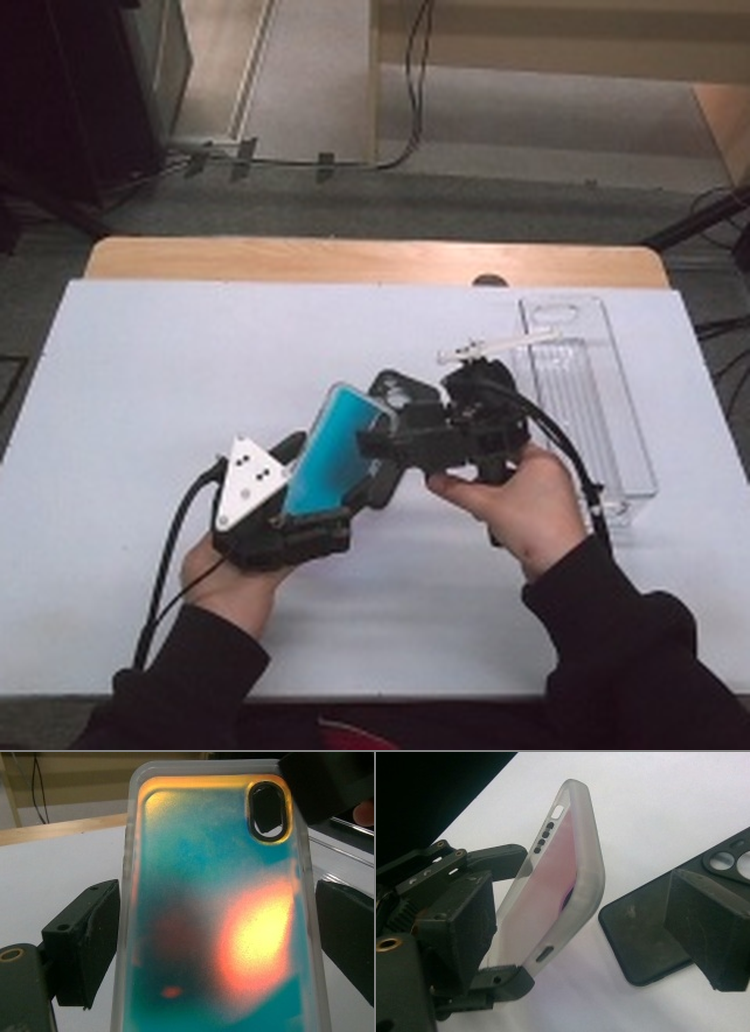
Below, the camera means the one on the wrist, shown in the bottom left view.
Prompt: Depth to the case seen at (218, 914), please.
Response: 3.4 inches

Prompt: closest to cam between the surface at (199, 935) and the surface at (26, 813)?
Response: the surface at (199, 935)

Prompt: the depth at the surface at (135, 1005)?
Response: 3.1 inches

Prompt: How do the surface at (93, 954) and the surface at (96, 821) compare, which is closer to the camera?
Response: the surface at (93, 954)

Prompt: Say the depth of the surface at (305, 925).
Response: 3.3 inches

